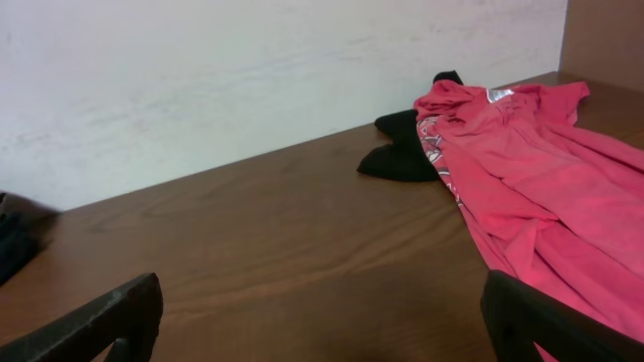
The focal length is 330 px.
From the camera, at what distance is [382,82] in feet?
1.940

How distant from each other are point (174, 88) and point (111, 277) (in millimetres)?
308

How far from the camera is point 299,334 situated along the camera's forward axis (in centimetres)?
27.8

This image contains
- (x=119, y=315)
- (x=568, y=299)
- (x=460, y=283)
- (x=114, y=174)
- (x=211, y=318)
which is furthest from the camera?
(x=114, y=174)

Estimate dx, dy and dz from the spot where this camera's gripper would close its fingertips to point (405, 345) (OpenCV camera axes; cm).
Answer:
(6.6, 9.2, 15.4)

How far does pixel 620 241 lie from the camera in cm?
26.5

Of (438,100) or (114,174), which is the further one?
(114,174)

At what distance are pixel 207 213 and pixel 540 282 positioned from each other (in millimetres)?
413

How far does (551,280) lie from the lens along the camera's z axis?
0.259 meters

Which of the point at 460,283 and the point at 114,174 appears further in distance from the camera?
the point at 114,174

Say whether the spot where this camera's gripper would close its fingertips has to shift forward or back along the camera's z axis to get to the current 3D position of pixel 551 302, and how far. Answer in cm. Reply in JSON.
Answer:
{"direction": "back", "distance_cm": 2.3}

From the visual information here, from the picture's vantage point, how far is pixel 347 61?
0.564 m

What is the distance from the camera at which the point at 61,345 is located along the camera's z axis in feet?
0.197

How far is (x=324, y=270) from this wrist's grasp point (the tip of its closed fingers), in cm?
24.6

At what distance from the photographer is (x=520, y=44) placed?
0.594 meters

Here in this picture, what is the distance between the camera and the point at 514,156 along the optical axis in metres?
0.378

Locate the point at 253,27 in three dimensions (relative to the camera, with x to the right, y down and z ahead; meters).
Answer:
(-0.105, -0.242, 0.518)

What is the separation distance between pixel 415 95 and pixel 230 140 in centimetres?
35.4

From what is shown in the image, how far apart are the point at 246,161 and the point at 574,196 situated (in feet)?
1.613

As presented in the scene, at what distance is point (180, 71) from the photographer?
0.535 metres

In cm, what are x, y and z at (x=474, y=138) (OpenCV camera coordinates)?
(20.0, -5.3, 41.9)

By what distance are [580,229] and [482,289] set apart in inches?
4.16

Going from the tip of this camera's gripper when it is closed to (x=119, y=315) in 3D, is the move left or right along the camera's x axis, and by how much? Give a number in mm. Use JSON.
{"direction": "left", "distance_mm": 47}

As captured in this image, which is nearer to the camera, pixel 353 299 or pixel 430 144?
pixel 353 299

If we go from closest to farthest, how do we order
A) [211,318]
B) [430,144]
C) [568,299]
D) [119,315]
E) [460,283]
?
[119,315], [568,299], [460,283], [211,318], [430,144]

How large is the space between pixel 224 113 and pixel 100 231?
0.279m

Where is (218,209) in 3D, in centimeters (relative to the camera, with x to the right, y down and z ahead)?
(-15.0, 4.5, 48.9)
